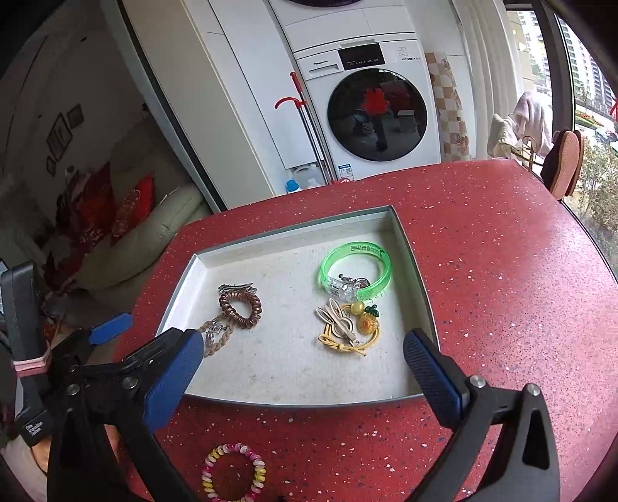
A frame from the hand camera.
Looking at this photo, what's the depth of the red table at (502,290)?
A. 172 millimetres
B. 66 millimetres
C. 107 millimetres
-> A.
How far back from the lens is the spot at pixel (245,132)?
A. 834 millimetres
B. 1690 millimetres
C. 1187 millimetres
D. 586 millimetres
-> A.
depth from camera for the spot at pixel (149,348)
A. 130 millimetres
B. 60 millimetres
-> A.
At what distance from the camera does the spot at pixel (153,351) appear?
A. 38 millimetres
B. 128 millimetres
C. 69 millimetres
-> B.
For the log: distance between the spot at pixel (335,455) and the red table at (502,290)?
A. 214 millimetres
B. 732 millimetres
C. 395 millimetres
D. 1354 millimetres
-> A.
